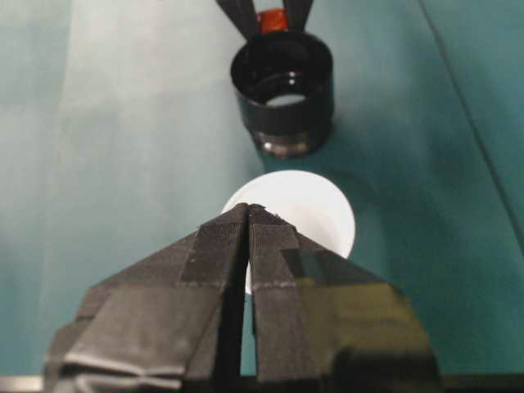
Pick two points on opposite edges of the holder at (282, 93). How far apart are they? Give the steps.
Physical size ≈ 6.7 cm
Edges: (232, 83), (332, 63)
Size in the image = √((332 - 232)² + (83 - 63)²) = 102 px
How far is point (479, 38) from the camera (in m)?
0.42
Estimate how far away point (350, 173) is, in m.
0.37
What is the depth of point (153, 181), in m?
0.40
